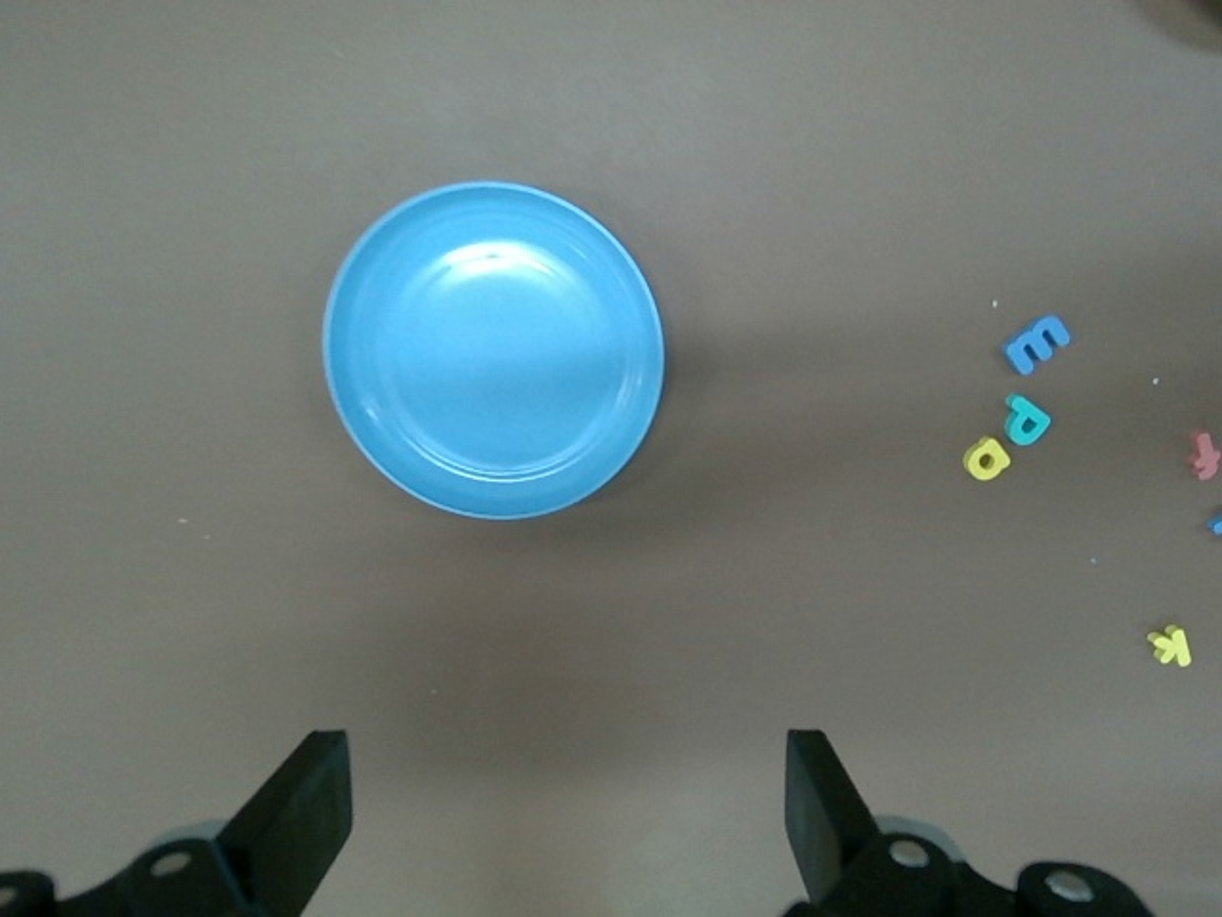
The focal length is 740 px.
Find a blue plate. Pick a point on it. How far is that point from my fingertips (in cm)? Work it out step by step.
Where the fingertips would meet: at (570, 747), depth ~ 16.4 cm
Blue plate: at (493, 329), depth ~ 44.2 cm
Forward = object depth - fingertip depth = 44.2 - 16.4 = 27.8 cm
Right of the fingertips ~ -6.3 cm
Down from the fingertips ~ -14.4 cm
Distance = sqrt(forward**2 + right**2 + down**2) = sqrt(27.8**2 + (-6.3)**2 + (-14.4)**2) = 31.9 cm
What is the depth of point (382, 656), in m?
0.511
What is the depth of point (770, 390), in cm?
46.8
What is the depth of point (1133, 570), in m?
0.517
